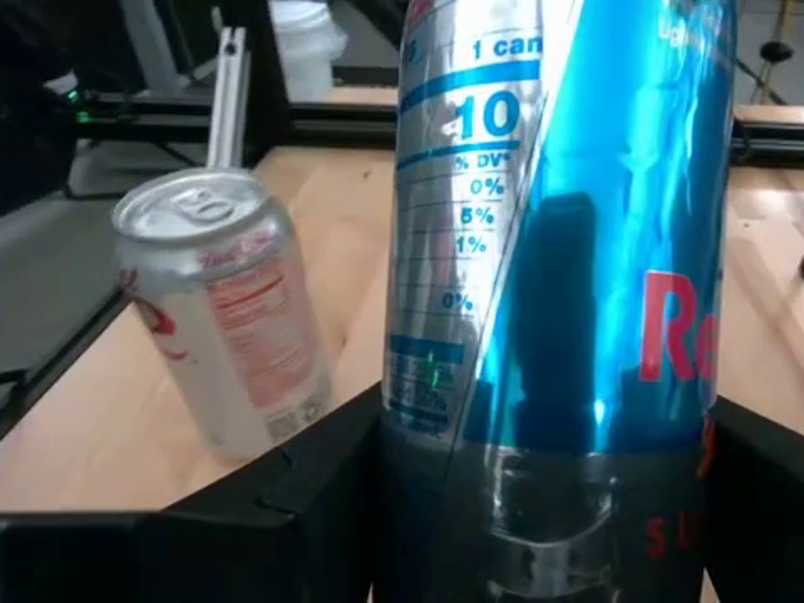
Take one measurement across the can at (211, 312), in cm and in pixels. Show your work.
True size ≈ 6.3 cm
Edge pixels: (155, 343), (302, 264)
Apparent size = √((302 - 155)² + (343 - 264)²) = 167 px
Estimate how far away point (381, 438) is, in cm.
8.4
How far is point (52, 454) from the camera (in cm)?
25.5
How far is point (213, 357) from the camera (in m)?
0.208
